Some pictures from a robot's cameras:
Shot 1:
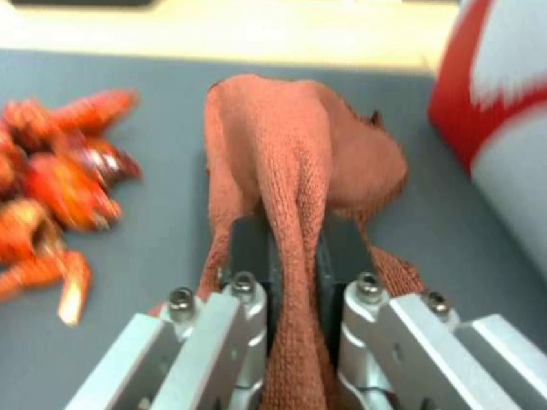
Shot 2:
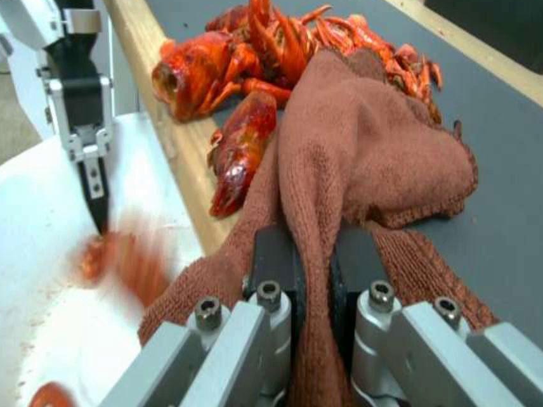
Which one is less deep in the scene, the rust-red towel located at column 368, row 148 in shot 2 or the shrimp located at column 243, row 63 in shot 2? The rust-red towel is closest.
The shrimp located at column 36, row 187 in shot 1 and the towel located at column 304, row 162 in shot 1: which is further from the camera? It's the shrimp.
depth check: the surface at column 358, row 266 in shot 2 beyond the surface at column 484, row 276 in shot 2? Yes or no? No.
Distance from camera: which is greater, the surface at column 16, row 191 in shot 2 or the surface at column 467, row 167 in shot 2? The surface at column 16, row 191 in shot 2 is further.
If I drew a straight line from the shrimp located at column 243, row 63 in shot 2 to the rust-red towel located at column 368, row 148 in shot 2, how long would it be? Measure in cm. Best guess: 9.5 cm.
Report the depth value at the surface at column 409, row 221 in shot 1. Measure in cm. 20.2 cm.
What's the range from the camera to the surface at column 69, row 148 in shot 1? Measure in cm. I'd estimate 20.2 cm.
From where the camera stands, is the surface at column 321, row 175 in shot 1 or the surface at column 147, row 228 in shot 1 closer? The surface at column 321, row 175 in shot 1, it seems.
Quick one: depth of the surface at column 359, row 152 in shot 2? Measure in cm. About 14.1 cm.
